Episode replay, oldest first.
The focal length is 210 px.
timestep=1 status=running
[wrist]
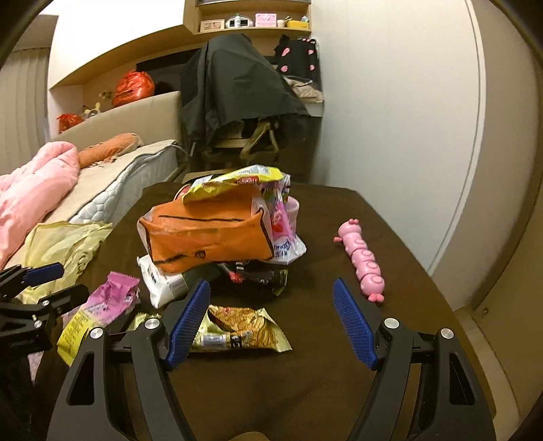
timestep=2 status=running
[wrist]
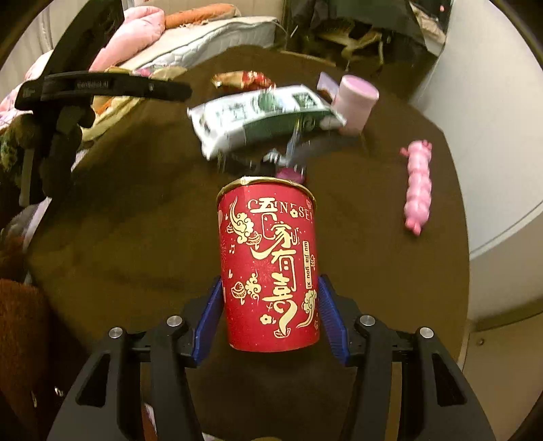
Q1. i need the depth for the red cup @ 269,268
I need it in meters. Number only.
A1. 0.093

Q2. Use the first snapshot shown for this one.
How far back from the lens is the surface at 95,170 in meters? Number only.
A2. 0.757

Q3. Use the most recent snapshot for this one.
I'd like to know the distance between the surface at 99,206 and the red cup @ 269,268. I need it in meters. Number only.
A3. 0.192

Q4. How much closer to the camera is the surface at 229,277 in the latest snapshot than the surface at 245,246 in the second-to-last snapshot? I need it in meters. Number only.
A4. 0.109

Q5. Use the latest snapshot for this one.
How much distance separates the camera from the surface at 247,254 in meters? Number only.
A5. 0.095

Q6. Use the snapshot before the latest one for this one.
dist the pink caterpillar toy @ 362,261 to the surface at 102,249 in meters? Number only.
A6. 0.391

